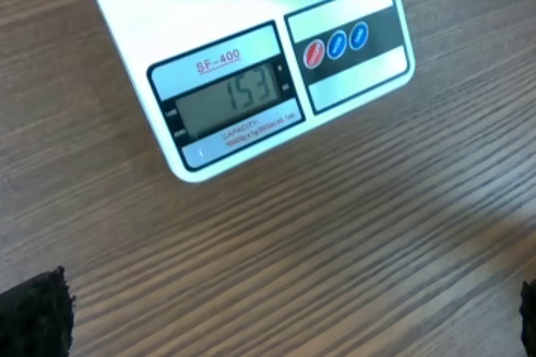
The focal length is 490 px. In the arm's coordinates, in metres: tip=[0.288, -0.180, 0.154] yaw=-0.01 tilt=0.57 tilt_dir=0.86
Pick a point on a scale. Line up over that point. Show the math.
Scale: pixel (258, 54)
Where the gripper would land: (181, 185)
Offset right in the picture ≈ 0.035 m
Offset up in the picture ≈ 0.067 m
Picture right, in the arm's axes = (cos(yaw), sin(yaw)) = (cos(-0.01), sin(-0.01)) = (1.000, -0.010)
Picture up, in the arm's axes = (-sin(yaw), cos(yaw)) = (0.010, 1.000)
Move = offset right * picture right + offset up * picture up = 0.035 * (1.000, -0.010) + 0.067 * (0.010, 1.000) = (0.036, 0.067) m
Goal = tip + move = (0.288, -0.180) + (0.036, 0.067) = (0.324, -0.113) m
Length of the move = sqrt(0.036^2 + 0.067^2) = 0.076 m
Lined up before the move (within 0.02 m)? 0.076 >= 0.02, so no
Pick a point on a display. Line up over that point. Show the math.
Display: pixel (215, 105)
Where the gripper would land: (181, 185)
Offset right in the picture ≈ 0.014 m
Offset up in the picture ≈ 0.041 m
Picture right, in the arm's axes = (cos(yaw), sin(yaw)) = (cos(-0.01), sin(-0.01)) = (1.000, -0.010)
Picture up, in the arm's axes = (-sin(yaw), cos(yaw)) = (0.010, 1.000)
Move = offset right * picture right + offset up * picture up = 0.014 * (1.000, -0.010) + 0.041 * (0.010, 1.000) = (0.014, 0.041) m
Goal = tip + move = (0.288, -0.180) + (0.014, 0.041) = (0.302, -0.139) m
Length of the move = sqrt(0.014^2 + 0.041^2) = 0.043 m
Lined up before the move (within 0.02 m)? 0.043 >= 0.02, so no
